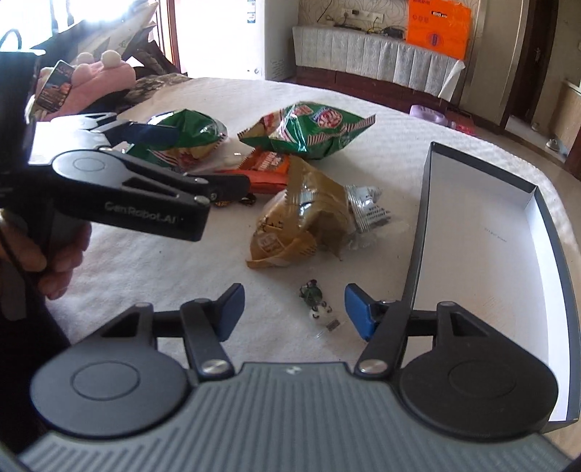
I'm trying to figure out if the gold-brown foil bag at [301, 221] or the spot at [94, 207] is closer to the camera. Which? Use a full sentence.
Answer: When the gold-brown foil bag at [301, 221] and the spot at [94, 207] are compared by distance to the camera, the closer is the spot at [94, 207].
Depth estimate for the spot at [253, 58], please. (Unit: inches) Use a full sentence.
Answer: The camera sees the spot at [253, 58] at a depth of 68.3 in.
What is the distance between the gold-brown foil bag at [301, 221] and the white textured worktop at [152, 261], measured point to point (inches)? Use a full sentence.
Answer: A string stretched from the gold-brown foil bag at [301, 221] to the white textured worktop at [152, 261] would measure 5.6 in.
